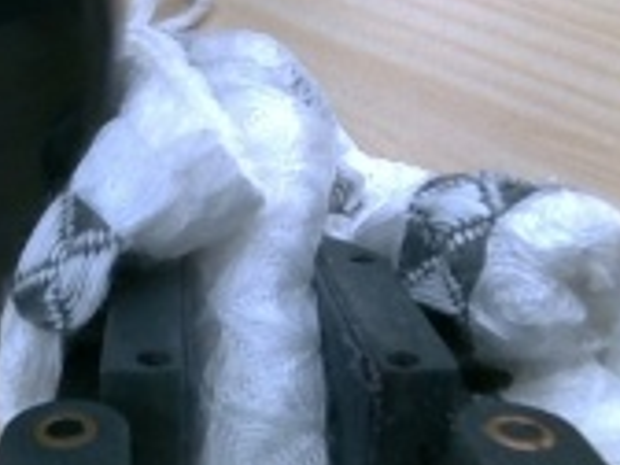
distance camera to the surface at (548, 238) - 9 cm
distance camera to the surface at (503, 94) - 15 cm
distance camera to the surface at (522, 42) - 16 cm
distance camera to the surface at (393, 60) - 16 cm
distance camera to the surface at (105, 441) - 7 cm
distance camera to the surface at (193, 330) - 9 cm
